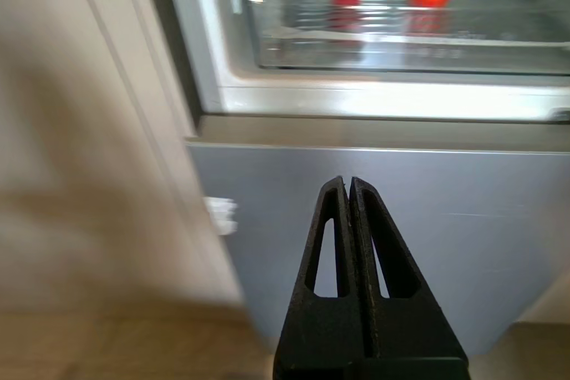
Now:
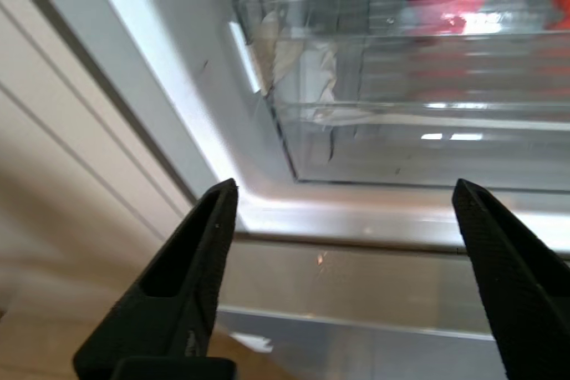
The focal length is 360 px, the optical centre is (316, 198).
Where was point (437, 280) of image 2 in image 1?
[343, 133]
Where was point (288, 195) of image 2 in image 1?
[252, 78]
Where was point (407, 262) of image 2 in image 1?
[326, 126]
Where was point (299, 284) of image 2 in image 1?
[260, 136]
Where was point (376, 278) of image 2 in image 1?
[307, 133]
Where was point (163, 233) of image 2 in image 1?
[163, 130]
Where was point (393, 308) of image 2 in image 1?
[317, 145]
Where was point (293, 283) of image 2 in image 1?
[257, 135]
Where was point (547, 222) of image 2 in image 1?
[398, 92]
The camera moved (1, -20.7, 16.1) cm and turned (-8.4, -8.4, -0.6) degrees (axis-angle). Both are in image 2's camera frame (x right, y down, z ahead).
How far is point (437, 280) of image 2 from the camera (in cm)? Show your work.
Same point in image 1: (343, 133)
Lens distortion: small
With the camera's turn undone = (343, 133) rotated by (8.4, 8.4, 0.6) degrees = (400, 75)
Disparity in y = 75 − 280 = -205 px
Pixels from centre = 75 − 198 = -123 px
Depth = (focal length × move down − pixels from centre × move ahead) / disparity = (360 × (-20.7) − (-123) × 16.1) / (-205) = (-7452 − (-1980.3)) / (-205) = -5471.7 / (-205) = 26.7 cm
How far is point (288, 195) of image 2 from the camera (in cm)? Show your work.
Same point in image 1: (252, 78)
Lens distortion: small
With the camera's turn undone = (252, 78) rotated by (8.4, 8.4, 0.6) degrees = (305, 18)
Disparity in y = 18 − 195 = -177 px
Pixels from centre = 18 − 198 = -180 px
Depth = (focal length × move down − pixels from centre × move ahead) / disparity = (360 × (-20.7) − (-180) × 16.1) / (-177) = (-7452 − (-2898)) / (-177) = -4554 / (-177) = 25.7 cm
